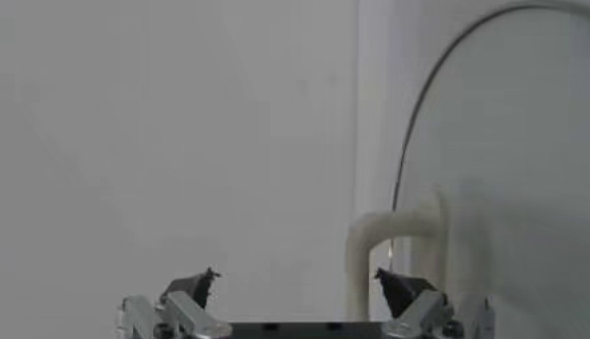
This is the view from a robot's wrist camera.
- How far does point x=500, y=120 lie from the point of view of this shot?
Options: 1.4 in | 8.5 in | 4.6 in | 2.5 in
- 8.5 in
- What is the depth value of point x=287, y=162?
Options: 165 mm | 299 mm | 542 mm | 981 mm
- 542 mm
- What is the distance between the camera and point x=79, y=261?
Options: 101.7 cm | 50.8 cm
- 50.8 cm
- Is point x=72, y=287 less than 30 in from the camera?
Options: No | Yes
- Yes
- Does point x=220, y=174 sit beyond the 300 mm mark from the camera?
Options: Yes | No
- Yes
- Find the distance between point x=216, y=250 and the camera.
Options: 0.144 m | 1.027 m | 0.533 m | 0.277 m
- 0.533 m
